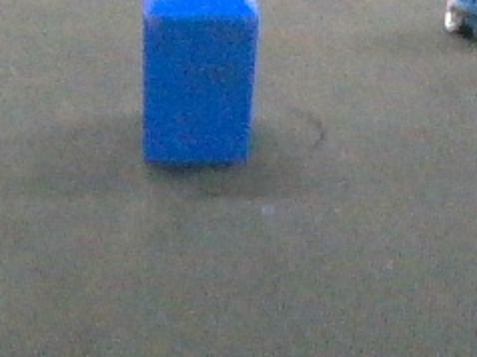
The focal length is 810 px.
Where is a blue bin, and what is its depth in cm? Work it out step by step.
Position in the image: (201, 17)
Opposite edges: (145, 51), (255, 51)
Span in the image = 255 - 145 = 110 px
True span: about 4.5 cm
Depth = focal length * true span / span in the image = 810 * 4.5 / 110 = 33.1 cm
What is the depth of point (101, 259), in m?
0.30
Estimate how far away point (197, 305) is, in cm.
28.4
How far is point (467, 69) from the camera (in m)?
0.44
